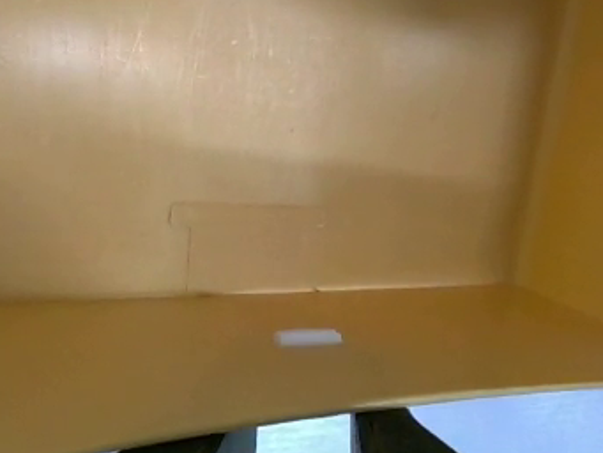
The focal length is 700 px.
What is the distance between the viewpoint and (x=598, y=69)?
0.180 m

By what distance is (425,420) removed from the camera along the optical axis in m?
0.103

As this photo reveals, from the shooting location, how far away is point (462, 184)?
18.8cm

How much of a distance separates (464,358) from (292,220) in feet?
0.179

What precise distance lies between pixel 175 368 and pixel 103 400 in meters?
0.017

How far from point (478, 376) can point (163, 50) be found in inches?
3.62

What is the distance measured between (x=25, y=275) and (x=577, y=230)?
0.137 m

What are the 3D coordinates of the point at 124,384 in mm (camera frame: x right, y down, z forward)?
(-29, 26, 114)

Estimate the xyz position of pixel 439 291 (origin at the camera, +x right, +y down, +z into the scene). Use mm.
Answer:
(38, 18, 188)

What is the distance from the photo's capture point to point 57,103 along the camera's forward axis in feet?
0.465

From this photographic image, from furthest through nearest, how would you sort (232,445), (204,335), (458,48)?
(458,48) → (204,335) → (232,445)

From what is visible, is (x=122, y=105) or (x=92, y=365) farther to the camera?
(x=122, y=105)

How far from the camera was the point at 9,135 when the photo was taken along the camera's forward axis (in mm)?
139

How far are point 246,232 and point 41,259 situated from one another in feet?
0.150

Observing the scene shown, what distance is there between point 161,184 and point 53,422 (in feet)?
0.213

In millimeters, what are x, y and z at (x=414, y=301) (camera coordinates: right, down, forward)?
(29, 19, 175)

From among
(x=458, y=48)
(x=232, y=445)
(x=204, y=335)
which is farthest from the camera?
(x=458, y=48)

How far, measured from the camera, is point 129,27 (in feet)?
0.476

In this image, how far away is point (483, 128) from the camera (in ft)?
0.614

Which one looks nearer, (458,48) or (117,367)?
(117,367)

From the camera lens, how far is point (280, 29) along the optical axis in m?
0.159

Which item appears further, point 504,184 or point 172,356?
point 504,184

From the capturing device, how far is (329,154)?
0.558 feet
